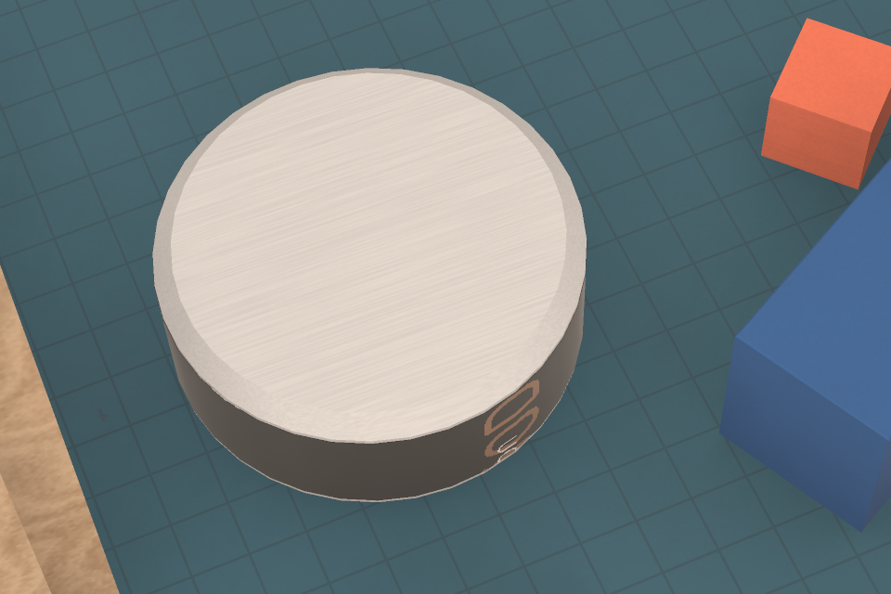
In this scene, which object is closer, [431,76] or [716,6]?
[431,76]

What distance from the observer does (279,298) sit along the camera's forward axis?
464 mm

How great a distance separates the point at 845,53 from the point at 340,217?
0.375 ft

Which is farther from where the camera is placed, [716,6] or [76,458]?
[716,6]

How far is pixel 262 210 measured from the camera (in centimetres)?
47.4

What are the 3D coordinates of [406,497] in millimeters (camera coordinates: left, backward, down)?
(8, -475, 39)

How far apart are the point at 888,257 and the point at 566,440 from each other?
0.247 ft

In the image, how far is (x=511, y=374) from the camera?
0.46 m

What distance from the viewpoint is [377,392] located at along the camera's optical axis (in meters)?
0.45

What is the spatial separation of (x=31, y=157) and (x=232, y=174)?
0.216 ft

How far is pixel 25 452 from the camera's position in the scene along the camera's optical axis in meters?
0.40

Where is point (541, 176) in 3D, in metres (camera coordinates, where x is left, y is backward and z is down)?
(-0.019, -0.476, -0.024)

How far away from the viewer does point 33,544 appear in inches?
16.63

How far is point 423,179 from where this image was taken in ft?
1.56

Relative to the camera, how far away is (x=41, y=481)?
15.95 inches

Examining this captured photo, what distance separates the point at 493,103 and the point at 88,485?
0.11m

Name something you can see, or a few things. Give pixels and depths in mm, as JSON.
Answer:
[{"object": "can", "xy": [372, 283], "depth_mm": 465}]

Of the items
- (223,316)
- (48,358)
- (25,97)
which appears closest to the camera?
(223,316)
